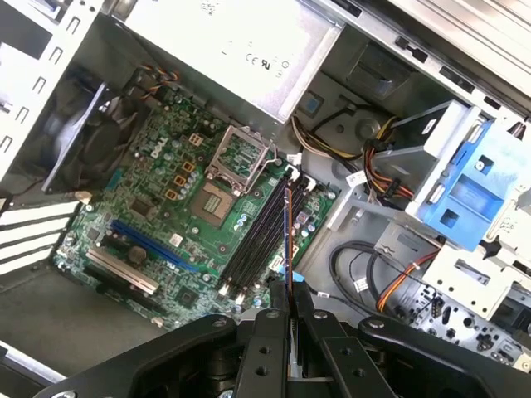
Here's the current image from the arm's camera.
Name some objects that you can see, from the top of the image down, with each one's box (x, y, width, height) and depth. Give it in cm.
1. black cooling fan: [19, 80, 128, 113], 23.8 cm
2. green computer motherboard: [54, 93, 280, 236], 37.3 cm

